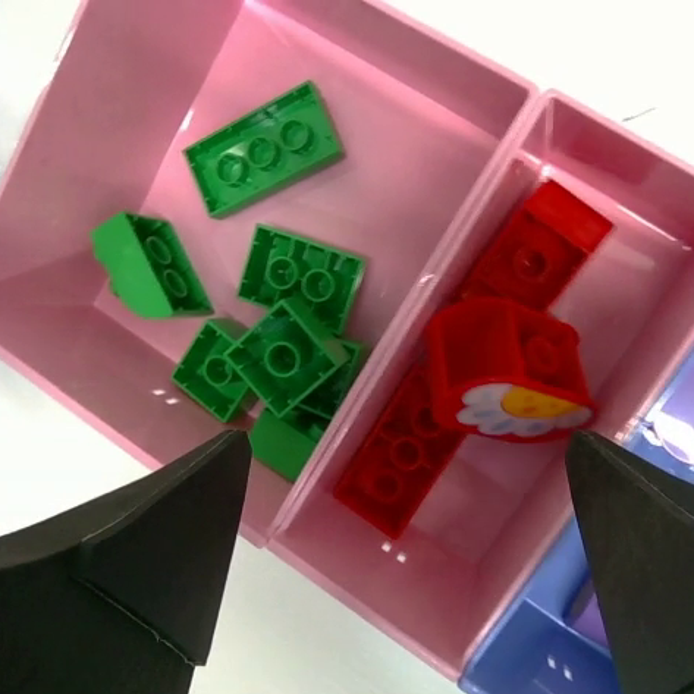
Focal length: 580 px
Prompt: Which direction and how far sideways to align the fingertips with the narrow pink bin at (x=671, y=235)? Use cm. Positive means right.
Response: 10.3

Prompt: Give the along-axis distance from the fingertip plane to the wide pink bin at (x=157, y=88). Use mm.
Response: 157

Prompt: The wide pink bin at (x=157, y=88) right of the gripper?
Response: no

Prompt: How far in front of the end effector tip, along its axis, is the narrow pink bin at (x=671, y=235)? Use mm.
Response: 101

